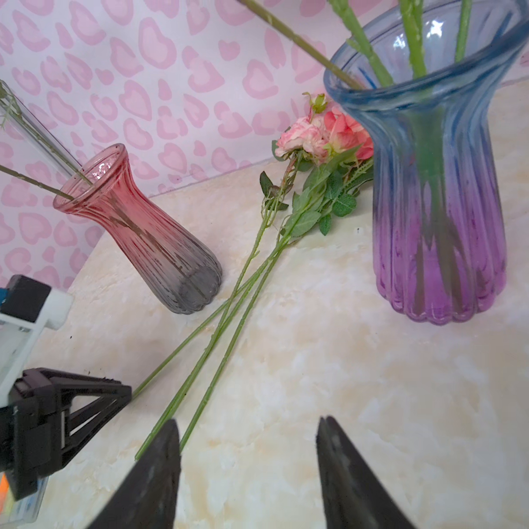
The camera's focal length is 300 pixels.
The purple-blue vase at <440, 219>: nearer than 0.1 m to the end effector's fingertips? nope
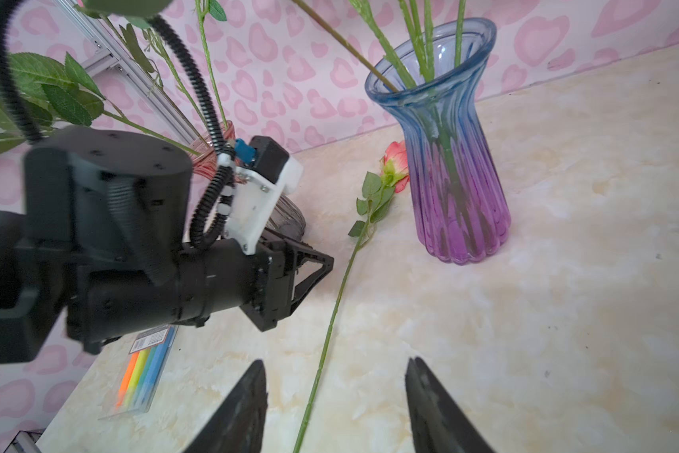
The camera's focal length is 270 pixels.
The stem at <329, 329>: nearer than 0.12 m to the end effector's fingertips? nope
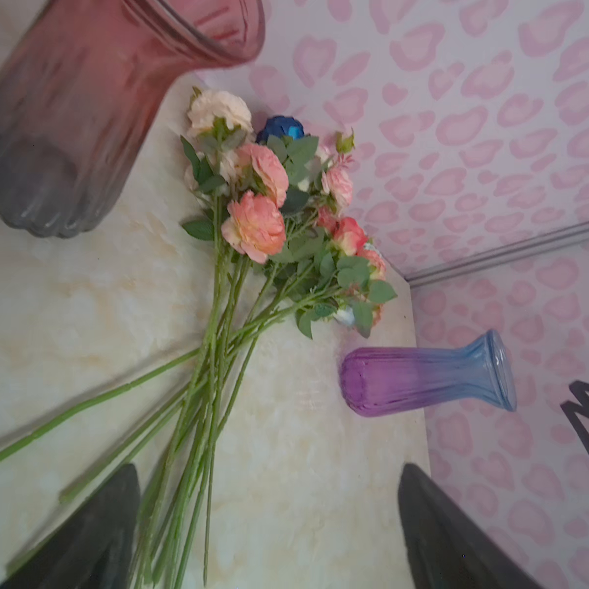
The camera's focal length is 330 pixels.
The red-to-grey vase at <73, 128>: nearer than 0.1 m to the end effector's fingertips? nope
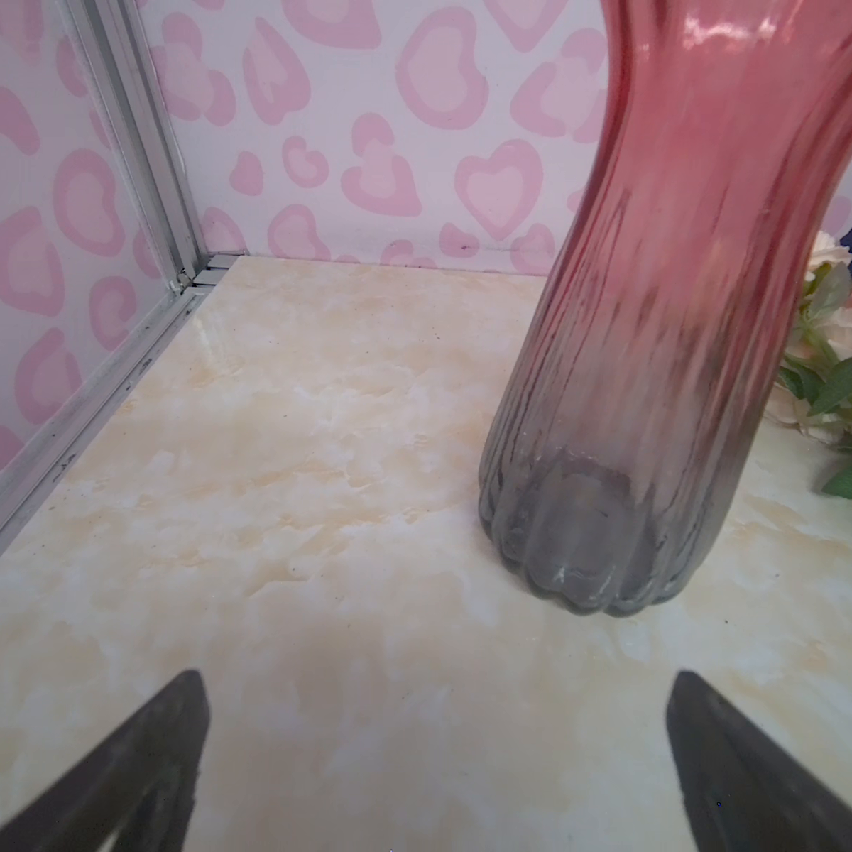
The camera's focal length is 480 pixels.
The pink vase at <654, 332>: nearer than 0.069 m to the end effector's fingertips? nope
